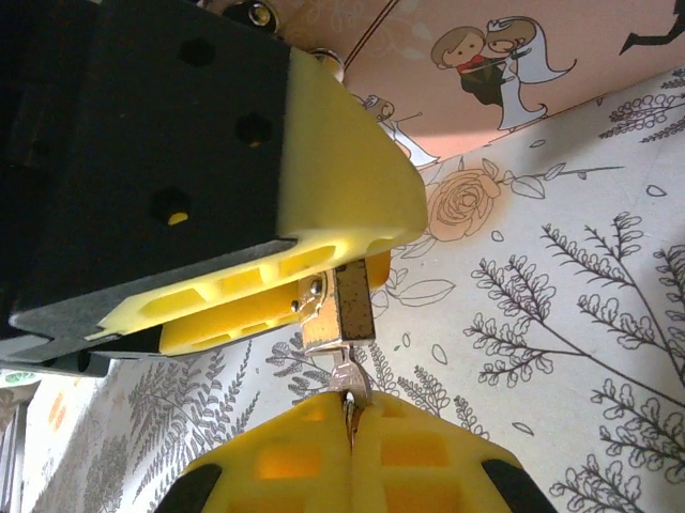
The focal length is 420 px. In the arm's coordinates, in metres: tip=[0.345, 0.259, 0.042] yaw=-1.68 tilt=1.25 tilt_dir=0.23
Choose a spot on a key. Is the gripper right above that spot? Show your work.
Key: at (347, 376)
Going straight down, the gripper lands at: (350, 415)
Error right in the image: about 0.005 m
Error up in the image: about 0.006 m
Image right, in the arm's axes = (cos(yaw), sin(yaw)) = (cos(-1.68), sin(-1.68)) = (-0.109, -0.994)
Image up, in the arm's axes = (-sin(yaw), cos(yaw)) = (0.994, -0.109)
Move = error right * image right + error up * image up = 0.005 * (-0.109, -0.994) + 0.006 * (0.994, -0.109) = (0.005, -0.006) m
Goal = tip + move = (0.345, 0.259) + (0.005, -0.006) = (0.350, 0.253) m
Length of the move = sqrt(0.005^2 + (-0.006)^2) = 0.008 m
Lined up (within 0.02 m)? 0.008 < 0.02, so yes
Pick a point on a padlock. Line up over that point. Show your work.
Padlock: at (345, 307)
Going straight down, the gripper lands at: (350, 415)
Error right in the image: about 0.016 m
Error up in the image: about 0.014 m
Image right, in the arm's axes = (cos(yaw), sin(yaw)) = (cos(-1.68), sin(-1.68)) = (-0.109, -0.994)
Image up, in the arm's axes = (-sin(yaw), cos(yaw)) = (0.994, -0.109)
Move = error right * image right + error up * image up = 0.016 * (-0.109, -0.994) + 0.014 * (0.994, -0.109) = (0.012, -0.017) m
Goal = tip + move = (0.345, 0.259) + (0.012, -0.017) = (0.357, 0.242) m
Length of the move = sqrt(0.012^2 + (-0.017)^2) = 0.021 m
Already lined up (within 0.02 m)? 0.021 >= 0.02, so no
